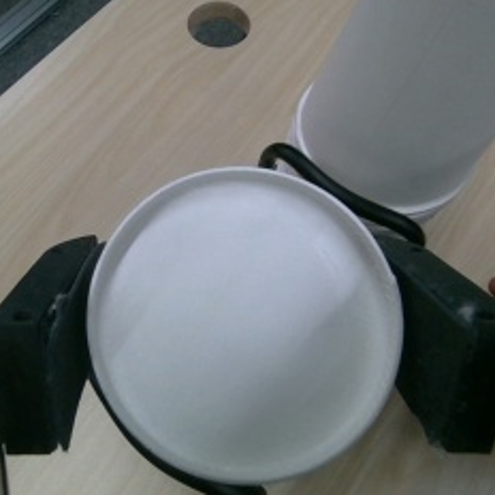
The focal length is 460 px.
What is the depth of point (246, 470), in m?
0.076
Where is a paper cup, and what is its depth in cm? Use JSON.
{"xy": [246, 304], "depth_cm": 8.3}
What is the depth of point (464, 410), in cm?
7.0
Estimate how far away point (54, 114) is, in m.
0.333
